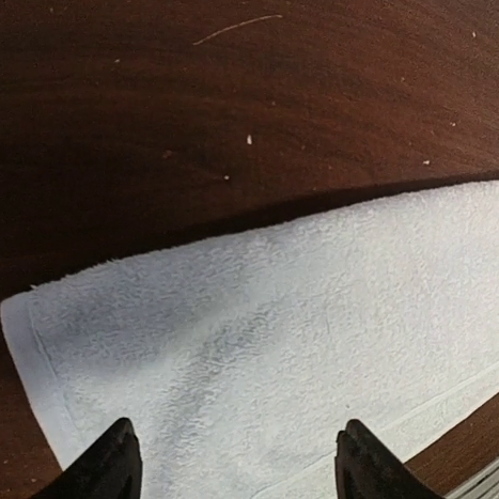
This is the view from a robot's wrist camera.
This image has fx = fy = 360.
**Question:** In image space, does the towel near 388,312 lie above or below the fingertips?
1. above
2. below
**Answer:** 1

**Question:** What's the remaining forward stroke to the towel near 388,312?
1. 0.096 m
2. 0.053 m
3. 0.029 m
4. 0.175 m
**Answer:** 1

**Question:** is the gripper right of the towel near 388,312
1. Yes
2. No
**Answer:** 2

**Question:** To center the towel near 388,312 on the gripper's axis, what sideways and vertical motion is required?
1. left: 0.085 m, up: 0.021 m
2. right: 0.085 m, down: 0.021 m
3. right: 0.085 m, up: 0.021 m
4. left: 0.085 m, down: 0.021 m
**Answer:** 2

